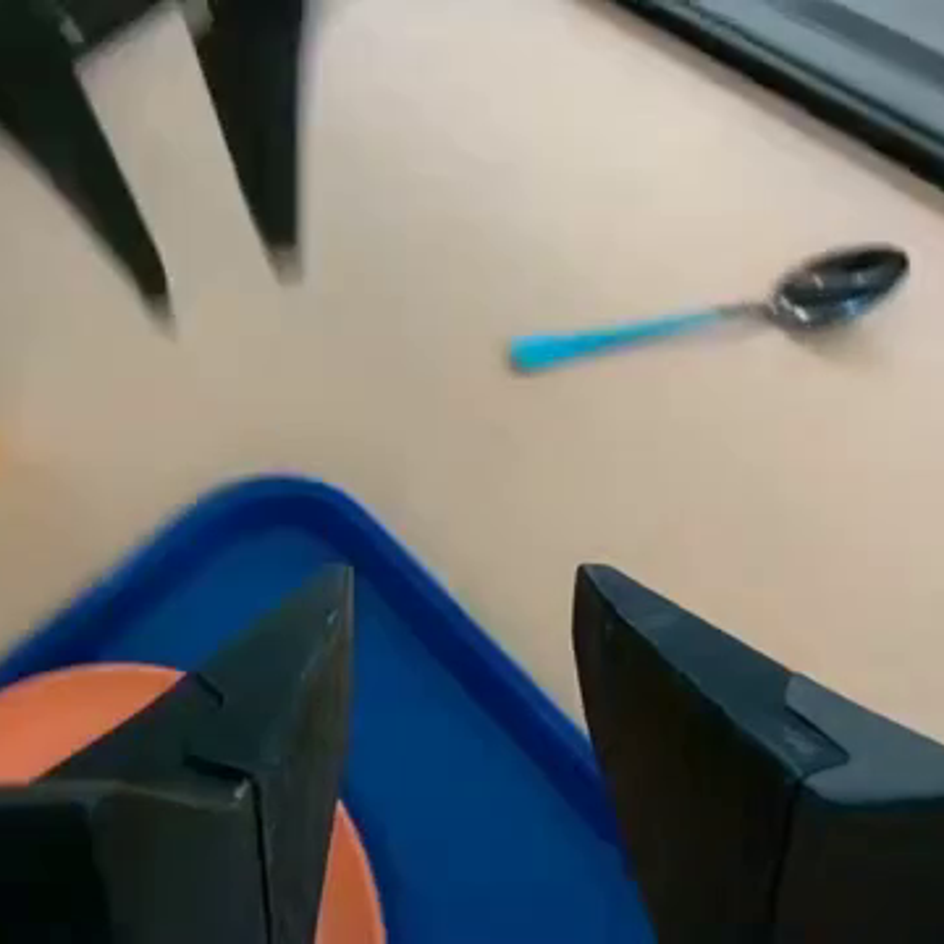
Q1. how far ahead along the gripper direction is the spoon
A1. 36.6 centimetres

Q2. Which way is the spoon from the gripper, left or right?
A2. right

